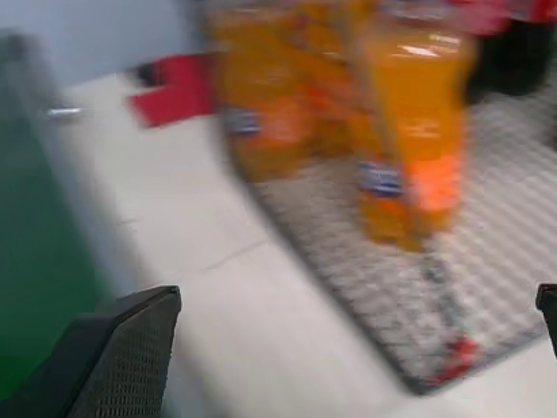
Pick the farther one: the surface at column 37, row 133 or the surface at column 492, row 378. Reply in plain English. Ranking the surface at column 37, row 133 and the surface at column 492, row 378 by depth, the farther comes out as the surface at column 37, row 133.
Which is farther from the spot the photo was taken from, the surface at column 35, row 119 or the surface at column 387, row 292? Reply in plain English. Between the surface at column 35, row 119 and the surface at column 387, row 292, the more distant from the lens is the surface at column 35, row 119.
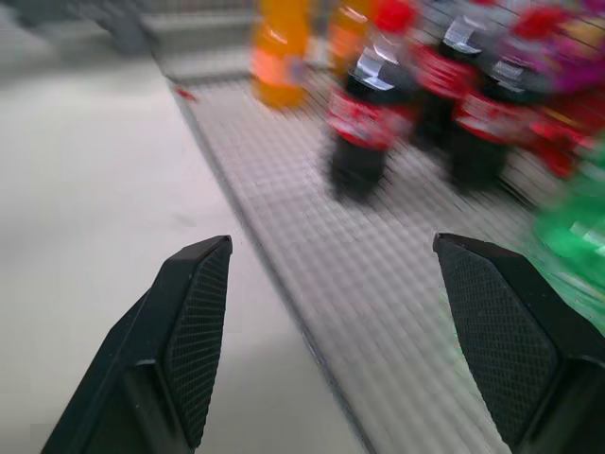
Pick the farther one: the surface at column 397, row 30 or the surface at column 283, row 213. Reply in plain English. Ranking the surface at column 397, row 30 and the surface at column 283, row 213 by depth, the farther comes out as the surface at column 283, row 213.
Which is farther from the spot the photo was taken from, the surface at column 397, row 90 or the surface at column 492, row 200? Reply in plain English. Between the surface at column 397, row 90 and the surface at column 492, row 200, the more distant from the lens is the surface at column 492, row 200.
